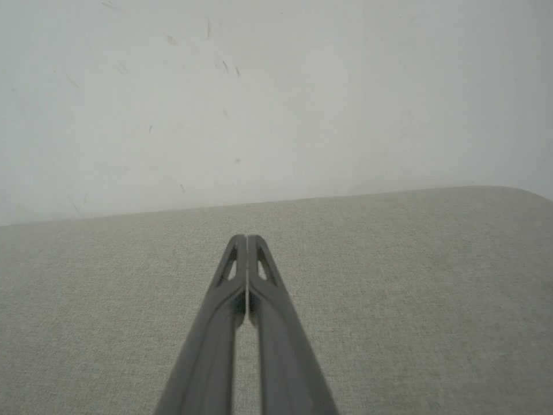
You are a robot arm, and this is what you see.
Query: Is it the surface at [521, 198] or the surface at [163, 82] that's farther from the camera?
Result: From the camera's viewpoint, the farther of the surface at [521, 198] and the surface at [163, 82] is the surface at [163, 82].
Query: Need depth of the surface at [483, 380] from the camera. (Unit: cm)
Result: Looking through the camera, the surface at [483, 380] is about 18.2 centimetres away.
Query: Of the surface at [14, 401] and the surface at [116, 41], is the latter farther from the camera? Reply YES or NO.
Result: YES.
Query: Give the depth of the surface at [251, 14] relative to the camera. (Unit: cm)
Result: The photo places the surface at [251, 14] at a depth of 43.6 centimetres.
